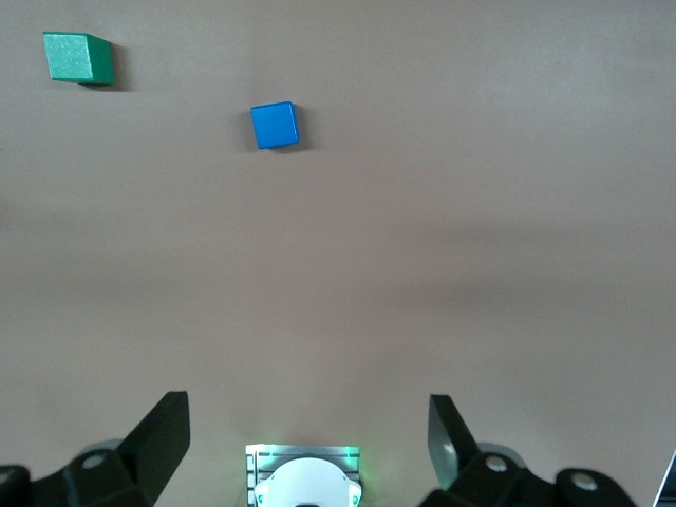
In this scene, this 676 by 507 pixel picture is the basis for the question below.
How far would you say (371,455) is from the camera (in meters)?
0.718

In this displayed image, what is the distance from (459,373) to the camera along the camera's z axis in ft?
2.195

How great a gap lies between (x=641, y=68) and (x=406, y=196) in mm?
348

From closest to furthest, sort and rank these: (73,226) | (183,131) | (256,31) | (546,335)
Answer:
(256,31)
(183,131)
(73,226)
(546,335)

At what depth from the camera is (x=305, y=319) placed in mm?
628

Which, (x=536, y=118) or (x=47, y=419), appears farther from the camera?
(x=47, y=419)

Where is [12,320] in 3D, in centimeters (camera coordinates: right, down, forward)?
(-49.5, 9.9, 61.0)

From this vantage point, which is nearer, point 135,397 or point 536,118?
point 536,118

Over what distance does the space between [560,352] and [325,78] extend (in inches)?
21.95

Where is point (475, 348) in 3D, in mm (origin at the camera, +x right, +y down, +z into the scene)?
(217, 149, 655)

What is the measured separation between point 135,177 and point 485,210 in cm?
48.7

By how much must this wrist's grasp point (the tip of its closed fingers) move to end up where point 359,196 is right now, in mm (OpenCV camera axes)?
(37, -141, 407)

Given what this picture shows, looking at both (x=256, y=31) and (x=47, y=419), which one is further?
(x=47, y=419)

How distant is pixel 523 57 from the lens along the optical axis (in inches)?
20.55

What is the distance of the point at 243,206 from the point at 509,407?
550mm

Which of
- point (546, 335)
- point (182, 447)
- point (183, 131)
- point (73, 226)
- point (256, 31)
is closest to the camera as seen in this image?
point (182, 447)

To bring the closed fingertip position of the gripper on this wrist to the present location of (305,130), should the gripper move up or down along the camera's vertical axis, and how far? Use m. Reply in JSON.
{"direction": "up", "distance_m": 0.225}

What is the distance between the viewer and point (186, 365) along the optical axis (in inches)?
25.43

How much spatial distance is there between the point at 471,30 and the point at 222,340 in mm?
556

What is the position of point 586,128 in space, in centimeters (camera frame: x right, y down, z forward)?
(33.6, -17.3, 55.3)

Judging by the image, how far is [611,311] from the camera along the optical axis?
64.3 cm

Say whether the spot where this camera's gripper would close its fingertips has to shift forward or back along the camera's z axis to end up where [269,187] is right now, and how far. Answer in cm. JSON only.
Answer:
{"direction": "forward", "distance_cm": 39.7}

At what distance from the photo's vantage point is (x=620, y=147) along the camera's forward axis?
56.3 cm

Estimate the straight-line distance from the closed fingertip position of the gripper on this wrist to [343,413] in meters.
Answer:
0.562

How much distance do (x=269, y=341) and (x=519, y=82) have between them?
1.672 ft

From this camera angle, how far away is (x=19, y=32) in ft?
1.611

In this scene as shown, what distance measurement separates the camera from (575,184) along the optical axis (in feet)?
1.892
